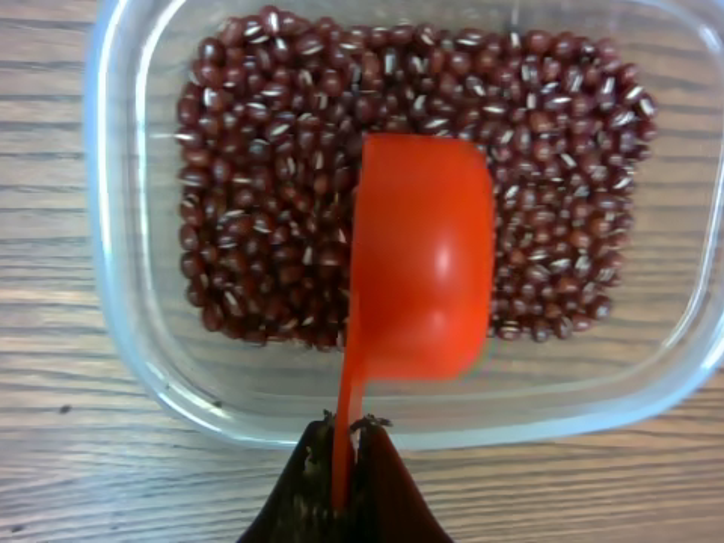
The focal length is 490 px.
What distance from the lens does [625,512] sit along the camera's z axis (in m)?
0.23

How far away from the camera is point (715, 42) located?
18.9 centimetres

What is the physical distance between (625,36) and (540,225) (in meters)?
0.09

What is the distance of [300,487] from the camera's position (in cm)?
6.6

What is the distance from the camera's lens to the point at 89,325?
170mm

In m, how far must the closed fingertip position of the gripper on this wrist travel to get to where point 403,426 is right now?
0.11

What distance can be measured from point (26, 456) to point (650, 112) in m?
0.24

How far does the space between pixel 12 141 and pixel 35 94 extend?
17 millimetres

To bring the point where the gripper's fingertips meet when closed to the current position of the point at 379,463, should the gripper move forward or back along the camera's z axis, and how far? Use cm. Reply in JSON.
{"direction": "back", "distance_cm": 2.2}

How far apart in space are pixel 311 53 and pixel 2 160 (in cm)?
10.7

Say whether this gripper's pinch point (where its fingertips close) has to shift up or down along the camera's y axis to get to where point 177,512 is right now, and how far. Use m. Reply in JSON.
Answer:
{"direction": "down", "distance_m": 0.060}

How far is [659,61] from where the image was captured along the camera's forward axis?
18.6 centimetres

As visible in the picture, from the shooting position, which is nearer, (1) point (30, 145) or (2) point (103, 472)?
(1) point (30, 145)

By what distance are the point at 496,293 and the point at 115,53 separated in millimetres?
141

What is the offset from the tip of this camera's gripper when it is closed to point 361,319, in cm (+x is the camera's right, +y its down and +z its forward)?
(0.1, -2.4, 0.8)

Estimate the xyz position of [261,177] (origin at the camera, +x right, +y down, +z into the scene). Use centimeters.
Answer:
(-2.7, -2.6, 13.3)

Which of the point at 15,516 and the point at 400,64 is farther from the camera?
the point at 15,516

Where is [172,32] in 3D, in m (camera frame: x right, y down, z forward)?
(-0.060, -0.076, 0.155)

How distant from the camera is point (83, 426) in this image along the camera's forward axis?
177 millimetres

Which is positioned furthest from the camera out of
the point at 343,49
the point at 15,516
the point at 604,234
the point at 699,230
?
the point at 699,230

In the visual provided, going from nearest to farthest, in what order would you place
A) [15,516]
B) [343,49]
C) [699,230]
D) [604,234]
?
1. [343,49]
2. [604,234]
3. [15,516]
4. [699,230]

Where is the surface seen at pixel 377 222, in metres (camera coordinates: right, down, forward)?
(0.003, -0.010, 0.101)

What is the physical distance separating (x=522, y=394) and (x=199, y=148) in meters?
0.16

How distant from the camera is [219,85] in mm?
124

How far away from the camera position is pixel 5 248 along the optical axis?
15.9 cm

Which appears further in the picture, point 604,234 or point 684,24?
point 684,24

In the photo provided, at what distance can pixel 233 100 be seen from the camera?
12.7cm
